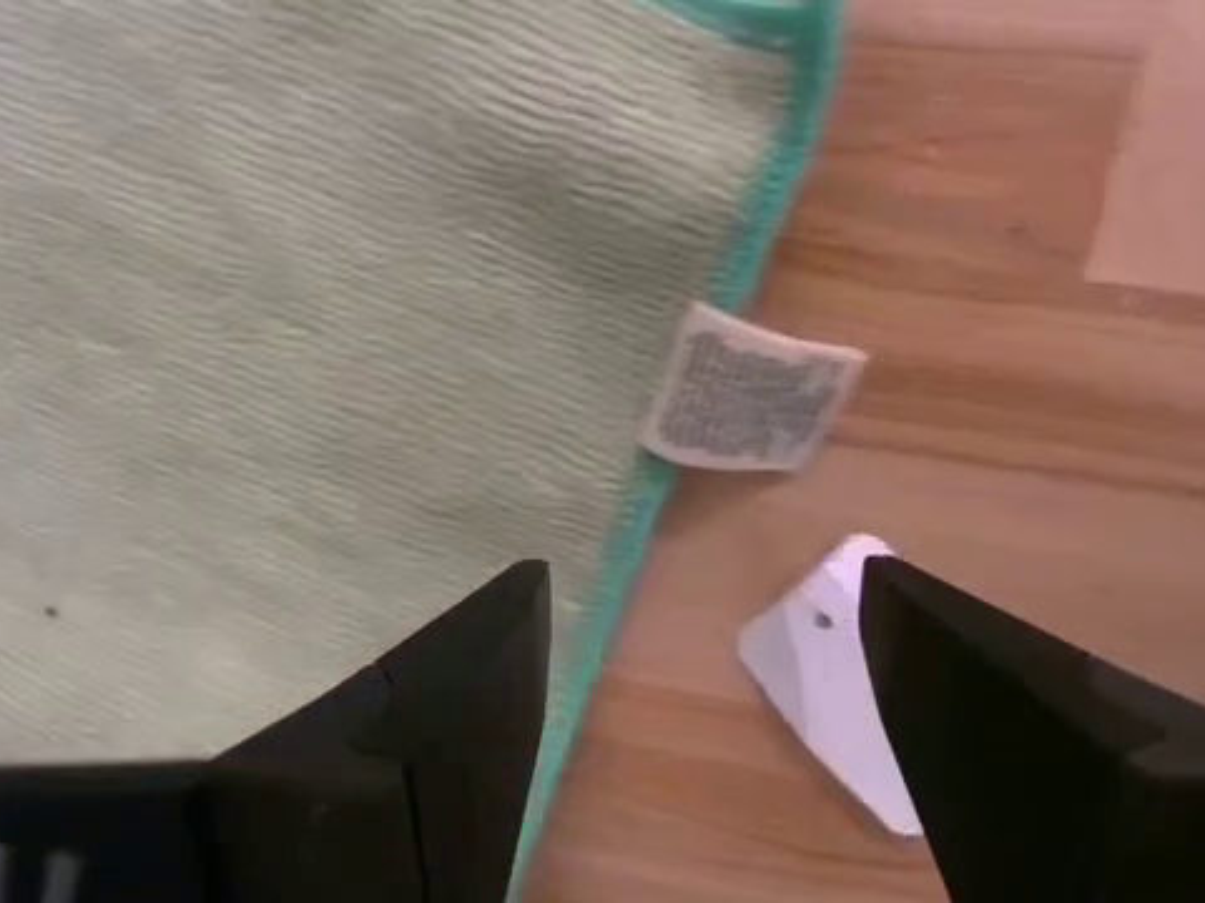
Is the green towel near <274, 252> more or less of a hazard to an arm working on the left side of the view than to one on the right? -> More
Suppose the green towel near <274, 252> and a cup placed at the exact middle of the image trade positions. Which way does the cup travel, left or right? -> Left
